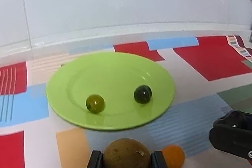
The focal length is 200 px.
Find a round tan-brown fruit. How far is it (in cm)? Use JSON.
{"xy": [127, 161], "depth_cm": 10.9}
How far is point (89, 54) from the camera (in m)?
0.41
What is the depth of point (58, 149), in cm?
25.1
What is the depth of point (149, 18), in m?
0.46
